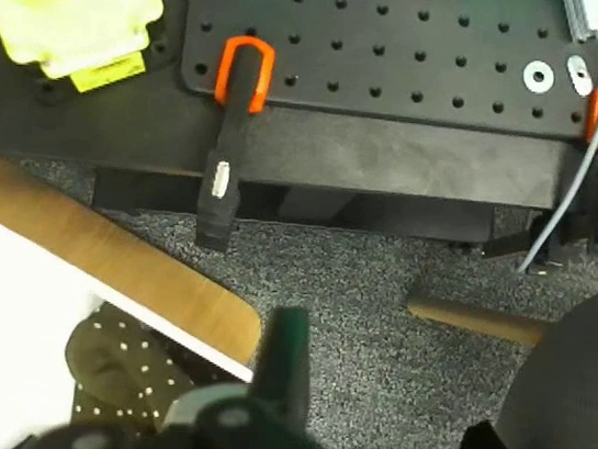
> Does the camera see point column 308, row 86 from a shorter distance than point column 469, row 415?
Yes
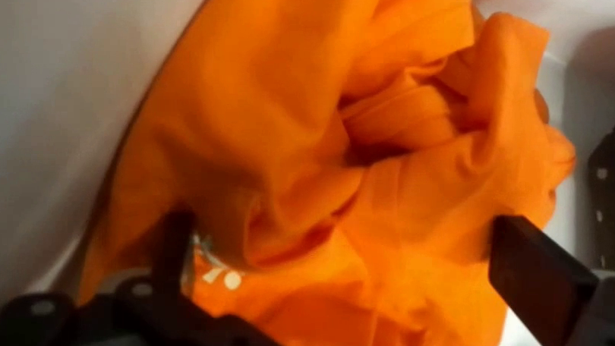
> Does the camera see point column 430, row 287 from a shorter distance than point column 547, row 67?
Yes
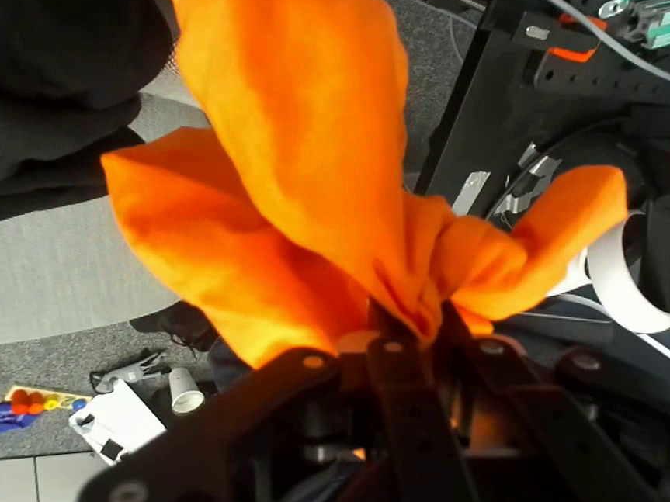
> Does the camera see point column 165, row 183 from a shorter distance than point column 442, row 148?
Yes
